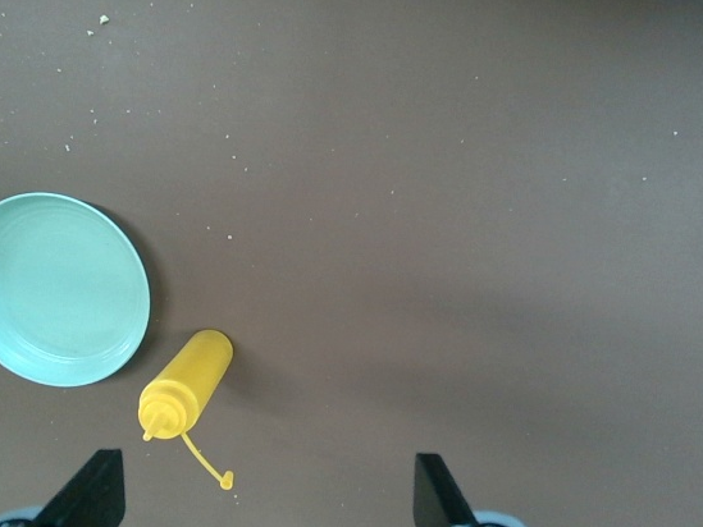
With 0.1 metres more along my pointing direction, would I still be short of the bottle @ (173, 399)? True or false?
True
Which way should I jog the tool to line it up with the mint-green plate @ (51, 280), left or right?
Left
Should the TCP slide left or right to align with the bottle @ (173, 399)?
Left
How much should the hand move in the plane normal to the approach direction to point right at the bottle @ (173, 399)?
Left 0.088 metres / down 0.053 metres
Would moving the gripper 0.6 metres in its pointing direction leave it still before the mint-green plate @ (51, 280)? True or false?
False
